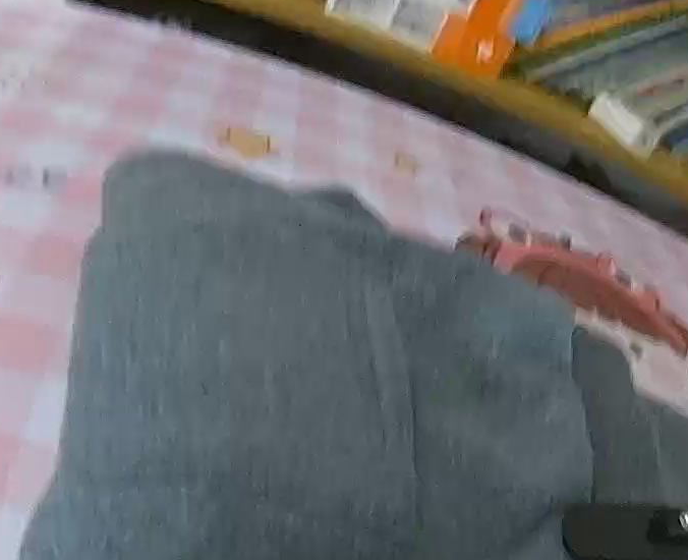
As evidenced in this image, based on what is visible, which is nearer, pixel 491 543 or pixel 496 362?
pixel 491 543

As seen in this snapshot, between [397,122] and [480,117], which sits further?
[480,117]

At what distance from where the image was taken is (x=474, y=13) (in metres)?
0.558

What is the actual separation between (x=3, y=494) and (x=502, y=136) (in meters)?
0.532

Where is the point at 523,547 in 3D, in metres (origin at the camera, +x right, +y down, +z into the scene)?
(0.045, 0.064, 0.177)

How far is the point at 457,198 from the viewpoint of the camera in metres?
0.472

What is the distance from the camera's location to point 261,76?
1.668 ft

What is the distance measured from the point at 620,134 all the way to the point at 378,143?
9.41 inches

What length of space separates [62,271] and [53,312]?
0.94 inches

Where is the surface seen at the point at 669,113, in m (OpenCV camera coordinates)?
(0.300, -0.169, 0.660)

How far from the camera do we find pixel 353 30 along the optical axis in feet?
1.823

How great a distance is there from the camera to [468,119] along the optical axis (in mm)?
629

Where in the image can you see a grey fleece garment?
[296, 402]

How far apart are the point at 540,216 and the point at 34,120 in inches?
12.72

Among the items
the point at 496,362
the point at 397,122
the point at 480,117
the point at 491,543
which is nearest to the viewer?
the point at 491,543

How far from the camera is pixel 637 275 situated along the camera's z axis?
1.665 feet

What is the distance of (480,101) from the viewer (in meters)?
0.614

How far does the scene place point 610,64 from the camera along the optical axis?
629 mm
